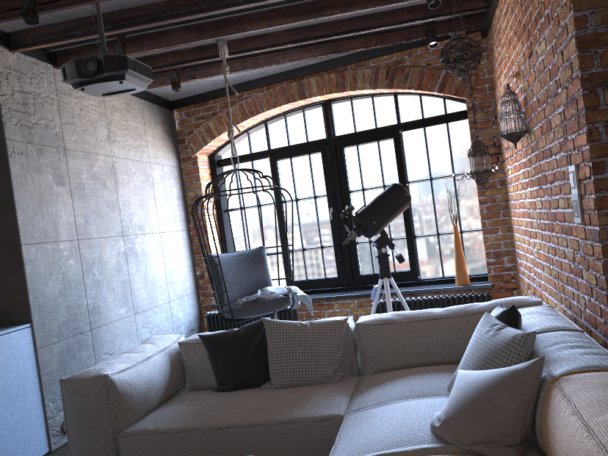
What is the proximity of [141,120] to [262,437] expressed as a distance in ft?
13.2

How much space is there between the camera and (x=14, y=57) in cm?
437

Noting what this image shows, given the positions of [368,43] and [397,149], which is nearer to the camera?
[368,43]

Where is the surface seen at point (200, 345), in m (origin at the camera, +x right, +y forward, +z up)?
(-0.60, 3.79, -0.68)

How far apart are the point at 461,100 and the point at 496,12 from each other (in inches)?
47.5

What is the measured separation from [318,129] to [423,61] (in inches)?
1548

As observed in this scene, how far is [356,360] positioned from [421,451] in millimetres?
1473

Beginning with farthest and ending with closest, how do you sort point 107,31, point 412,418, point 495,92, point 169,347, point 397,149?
point 397,149, point 495,92, point 107,31, point 169,347, point 412,418

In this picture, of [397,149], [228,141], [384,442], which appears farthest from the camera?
[228,141]

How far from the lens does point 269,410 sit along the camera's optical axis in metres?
3.06

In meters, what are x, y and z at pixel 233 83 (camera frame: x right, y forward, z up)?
(-0.70, 6.57, 1.45)

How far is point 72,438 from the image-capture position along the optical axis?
123 inches

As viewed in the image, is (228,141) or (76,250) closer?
(76,250)

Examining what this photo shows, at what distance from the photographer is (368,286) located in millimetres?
6334

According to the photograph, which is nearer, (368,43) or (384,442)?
(384,442)

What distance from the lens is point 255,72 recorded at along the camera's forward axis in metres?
6.23

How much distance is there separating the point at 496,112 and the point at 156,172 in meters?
3.21

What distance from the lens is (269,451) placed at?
2.94 meters

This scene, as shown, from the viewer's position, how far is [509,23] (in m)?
4.16

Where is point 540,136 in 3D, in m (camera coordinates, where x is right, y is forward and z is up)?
(1.31, 3.57, 0.50)

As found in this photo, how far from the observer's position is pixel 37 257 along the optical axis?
431cm

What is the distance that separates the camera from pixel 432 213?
43461 mm

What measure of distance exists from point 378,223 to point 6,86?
9.06ft
